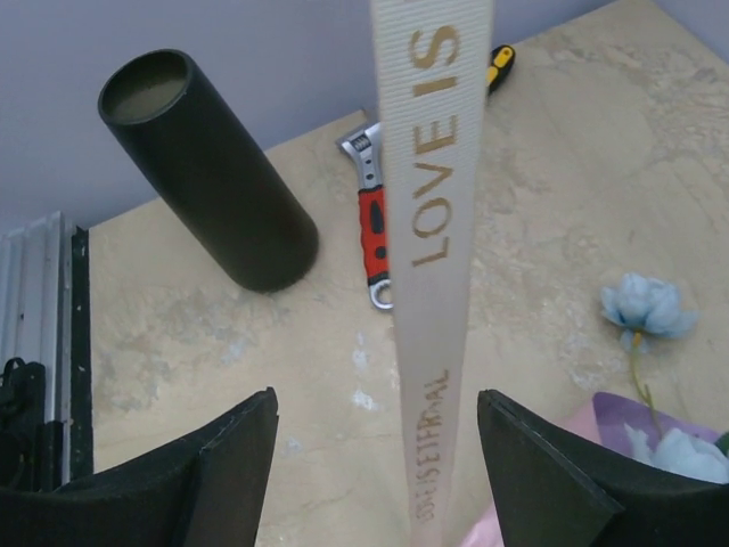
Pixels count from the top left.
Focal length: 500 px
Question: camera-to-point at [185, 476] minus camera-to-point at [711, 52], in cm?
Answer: -40.9 centimeters.

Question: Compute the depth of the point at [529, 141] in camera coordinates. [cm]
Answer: 49.2 centimeters.

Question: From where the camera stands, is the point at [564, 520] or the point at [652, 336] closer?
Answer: The point at [564, 520].

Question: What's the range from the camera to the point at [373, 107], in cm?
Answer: 57.6 centimeters.

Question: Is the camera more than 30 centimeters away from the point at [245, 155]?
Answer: Yes.

